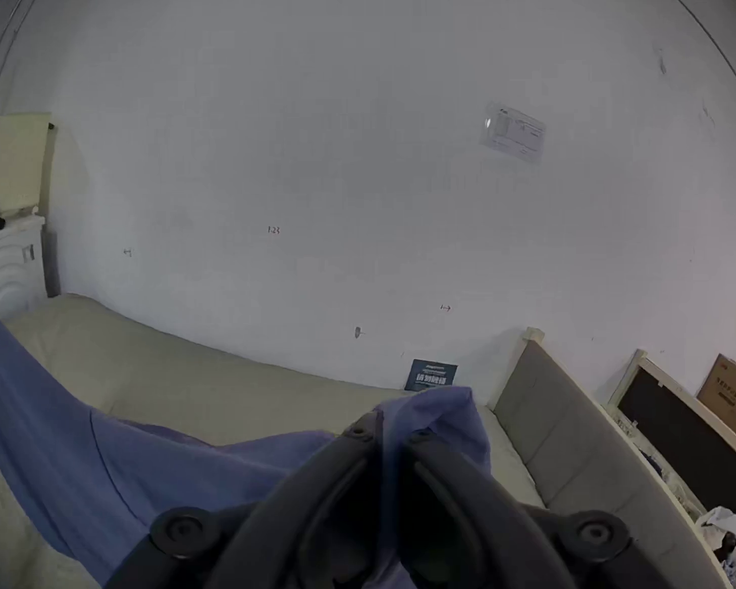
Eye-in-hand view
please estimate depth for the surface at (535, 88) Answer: 0.691 meters.
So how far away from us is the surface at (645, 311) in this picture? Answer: 0.967 meters.
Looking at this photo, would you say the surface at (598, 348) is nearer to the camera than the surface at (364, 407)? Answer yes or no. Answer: No.
